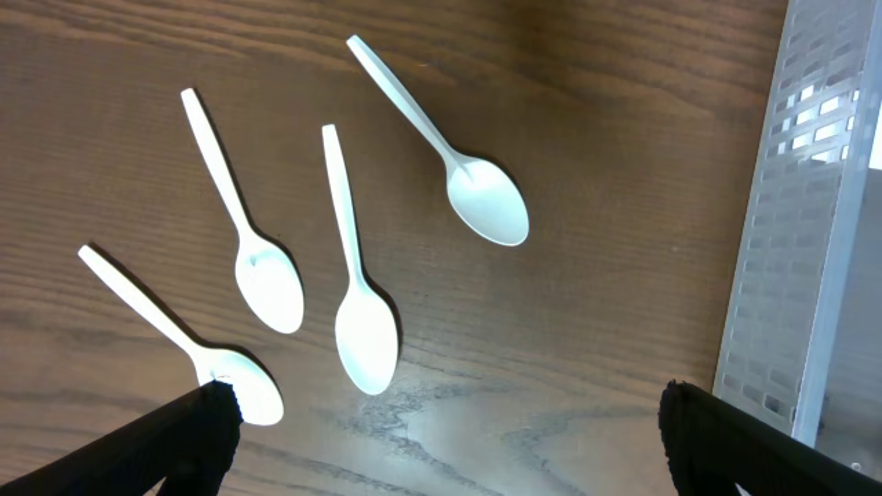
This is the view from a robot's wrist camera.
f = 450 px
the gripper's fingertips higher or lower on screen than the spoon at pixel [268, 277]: lower
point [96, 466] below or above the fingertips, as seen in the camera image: below
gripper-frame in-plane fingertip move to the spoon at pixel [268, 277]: 4.4 inches to the left and 2.7 inches down
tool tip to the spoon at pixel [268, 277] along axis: 6.8 inches
